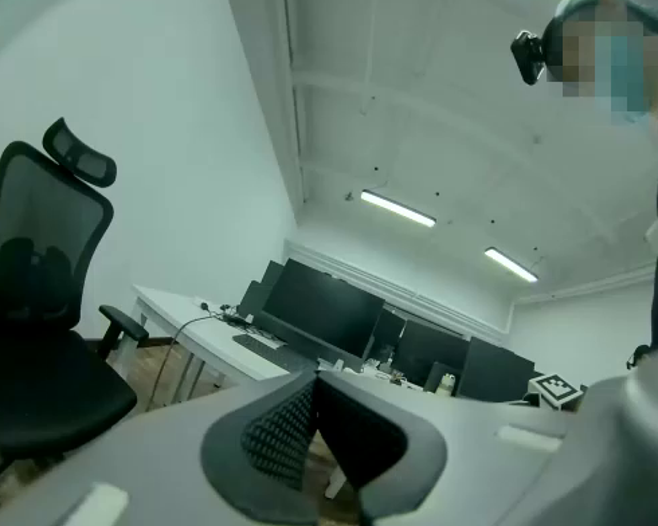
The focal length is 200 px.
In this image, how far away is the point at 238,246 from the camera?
2.366m

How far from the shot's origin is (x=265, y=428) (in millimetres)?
58

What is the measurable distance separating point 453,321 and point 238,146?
451.1 centimetres

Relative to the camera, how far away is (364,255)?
407.9cm

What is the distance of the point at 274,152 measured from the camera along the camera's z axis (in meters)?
2.517

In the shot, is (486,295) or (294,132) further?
(486,295)

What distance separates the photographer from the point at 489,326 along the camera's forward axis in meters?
3.504

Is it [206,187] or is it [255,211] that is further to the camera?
[255,211]

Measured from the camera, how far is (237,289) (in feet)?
8.541

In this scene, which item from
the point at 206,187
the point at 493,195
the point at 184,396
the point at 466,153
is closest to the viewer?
the point at 184,396

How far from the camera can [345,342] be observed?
2.953ft

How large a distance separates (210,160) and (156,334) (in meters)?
1.657

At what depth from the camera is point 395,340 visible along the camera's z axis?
4.664 ft

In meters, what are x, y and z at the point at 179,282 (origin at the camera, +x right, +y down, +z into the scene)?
(-1.349, 0.168, 1.557)

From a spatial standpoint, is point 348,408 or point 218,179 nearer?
point 348,408

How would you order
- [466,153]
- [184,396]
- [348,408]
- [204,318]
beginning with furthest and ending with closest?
[466,153] → [184,396] → [204,318] → [348,408]

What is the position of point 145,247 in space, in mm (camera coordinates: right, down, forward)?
(-1314, -124, 1142)

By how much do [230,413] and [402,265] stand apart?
4229mm

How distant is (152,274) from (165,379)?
82.5 cm

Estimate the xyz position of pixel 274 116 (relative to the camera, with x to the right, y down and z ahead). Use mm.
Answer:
(-657, -1863, 2193)

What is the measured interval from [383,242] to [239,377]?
399.3 centimetres

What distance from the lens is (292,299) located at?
0.969 meters

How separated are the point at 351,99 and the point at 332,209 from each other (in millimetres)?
2382
